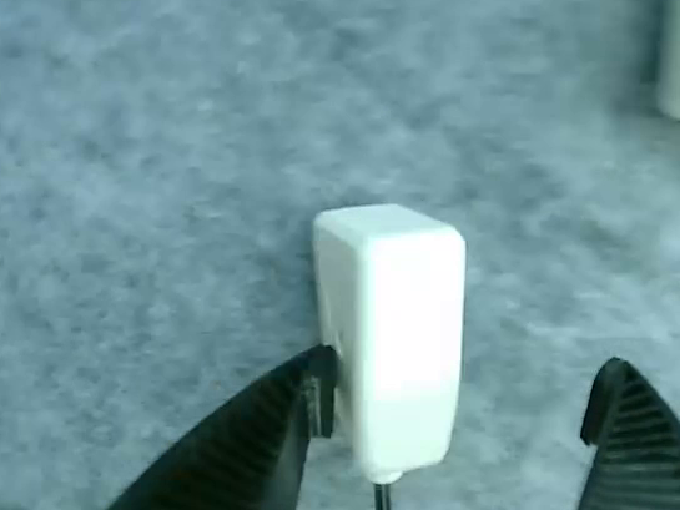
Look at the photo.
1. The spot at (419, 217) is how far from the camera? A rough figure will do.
approx. 11 cm
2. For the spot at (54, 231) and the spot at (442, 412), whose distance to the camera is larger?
the spot at (54, 231)
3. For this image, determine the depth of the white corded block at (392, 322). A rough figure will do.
approx. 10 cm
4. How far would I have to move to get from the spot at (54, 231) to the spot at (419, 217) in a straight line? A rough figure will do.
approx. 8 cm
